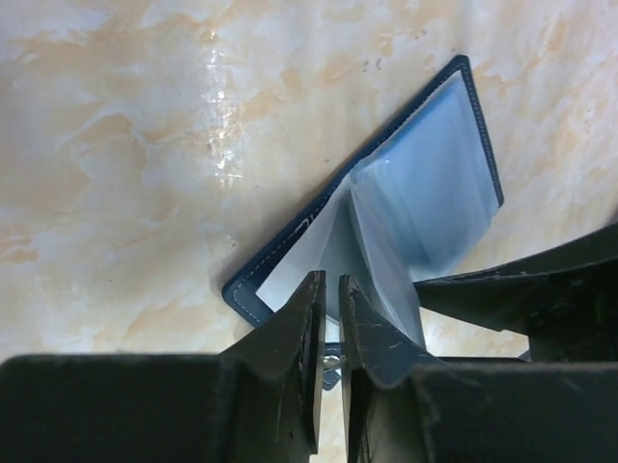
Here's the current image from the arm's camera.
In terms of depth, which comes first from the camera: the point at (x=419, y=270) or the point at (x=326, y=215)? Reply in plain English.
The point at (x=326, y=215) is closer to the camera.
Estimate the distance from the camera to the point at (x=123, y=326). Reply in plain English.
About 15.2 cm from the camera.
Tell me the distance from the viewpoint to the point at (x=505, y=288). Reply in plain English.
Somewhere near 19.3 cm.
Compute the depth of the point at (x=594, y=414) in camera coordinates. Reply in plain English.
Estimated at 2.9 cm.
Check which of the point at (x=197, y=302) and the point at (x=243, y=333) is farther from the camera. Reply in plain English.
The point at (x=197, y=302) is further away.
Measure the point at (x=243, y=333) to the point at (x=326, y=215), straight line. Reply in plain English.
Roughly 9.8 cm in a straight line.
